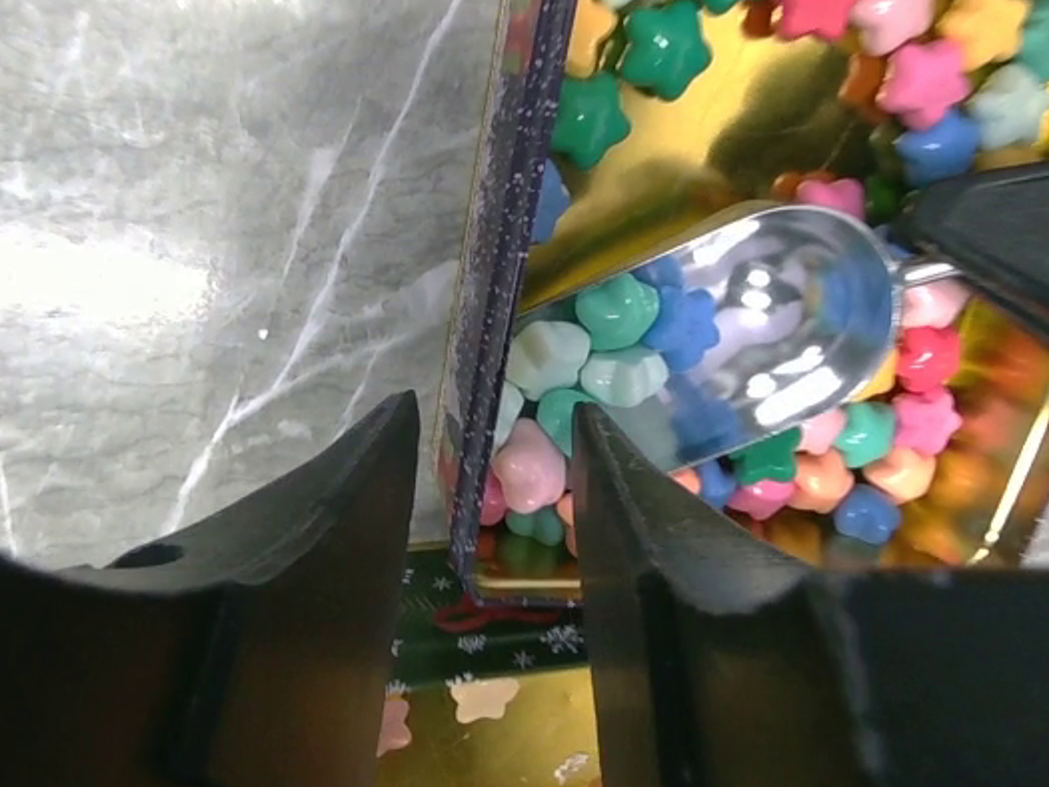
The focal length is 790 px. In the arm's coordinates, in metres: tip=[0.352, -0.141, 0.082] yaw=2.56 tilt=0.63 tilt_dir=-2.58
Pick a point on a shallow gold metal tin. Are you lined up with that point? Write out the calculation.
Shallow gold metal tin: at (764, 116)
Going straight down, the gripper lands at: (462, 363)
Error right in the picture ≈ 0.092 m
Error up in the picture ≈ 0.051 m
Picture right, in the arm's axes = (cos(yaw), sin(yaw)) = (cos(2.56), sin(2.56)) = (-0.836, 0.549)
Picture up, in the arm's axes = (-sin(yaw), cos(yaw)) = (-0.549, -0.836)
Move = error right · picture right + error up · picture up = 0.092 · (-0.836, 0.549) + 0.051 · (-0.549, -0.836) = (-0.105, 0.008) m
Goal = tip + move = (0.352, -0.141) + (-0.105, 0.008) = (0.247, -0.133) m
Length of the move = √((-0.105)² + 0.008²) = 0.105 m
Lined up (within 0.02 m)? 0.105 ≥ 0.02, so no
